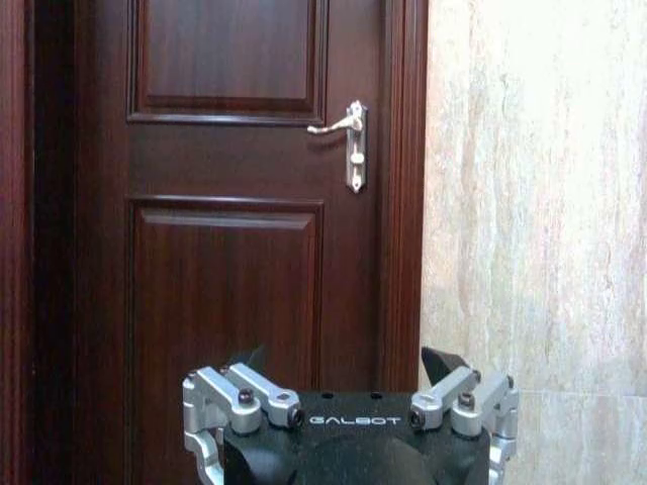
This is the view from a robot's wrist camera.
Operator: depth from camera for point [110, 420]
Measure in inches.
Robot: 29.8 inches
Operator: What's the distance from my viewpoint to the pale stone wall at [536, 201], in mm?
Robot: 619 millimeters
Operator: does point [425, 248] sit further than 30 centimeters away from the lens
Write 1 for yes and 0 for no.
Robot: 1
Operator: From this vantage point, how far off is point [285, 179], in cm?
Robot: 73.2 centimeters
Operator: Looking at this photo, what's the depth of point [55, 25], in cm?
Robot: 68.2 centimeters
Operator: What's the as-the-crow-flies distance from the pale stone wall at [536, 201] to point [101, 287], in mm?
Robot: 931 millimeters
